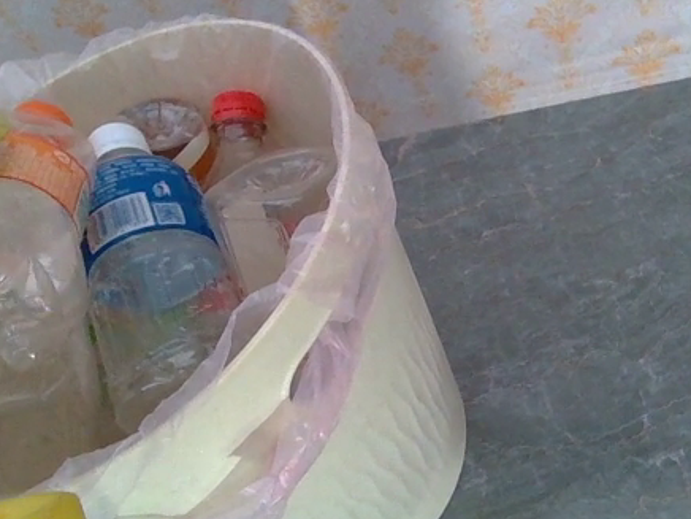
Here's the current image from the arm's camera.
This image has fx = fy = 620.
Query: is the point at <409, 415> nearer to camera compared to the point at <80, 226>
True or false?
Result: false
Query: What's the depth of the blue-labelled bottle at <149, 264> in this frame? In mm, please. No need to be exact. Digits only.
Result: 264
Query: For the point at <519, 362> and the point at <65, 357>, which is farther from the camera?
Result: point at <519, 362>
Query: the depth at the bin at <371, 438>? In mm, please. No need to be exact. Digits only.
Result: 295
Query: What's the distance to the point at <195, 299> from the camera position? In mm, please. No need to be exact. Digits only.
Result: 259
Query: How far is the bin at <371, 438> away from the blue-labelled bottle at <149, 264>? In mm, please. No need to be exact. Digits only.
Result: 130
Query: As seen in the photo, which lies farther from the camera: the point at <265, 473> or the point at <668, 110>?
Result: point at <668, 110>
